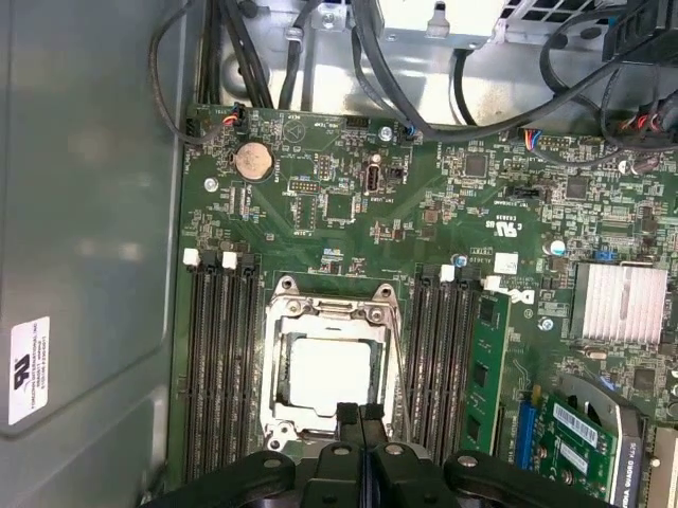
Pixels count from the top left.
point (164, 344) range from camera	0.232 metres
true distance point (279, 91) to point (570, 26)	0.170 metres
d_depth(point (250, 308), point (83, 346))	0.080 metres
